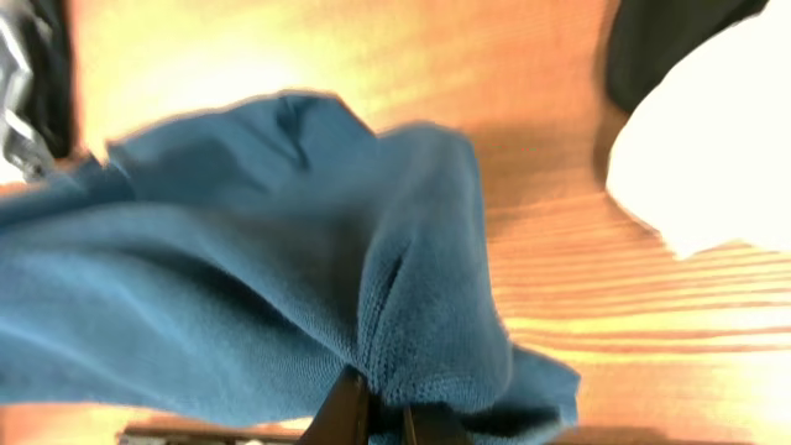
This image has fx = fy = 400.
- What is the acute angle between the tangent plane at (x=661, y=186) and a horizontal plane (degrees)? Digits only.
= 46
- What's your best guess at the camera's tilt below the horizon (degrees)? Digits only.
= 67
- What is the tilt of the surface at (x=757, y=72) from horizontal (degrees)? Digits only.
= 4
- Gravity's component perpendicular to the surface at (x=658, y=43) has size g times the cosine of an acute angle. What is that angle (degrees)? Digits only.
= 33
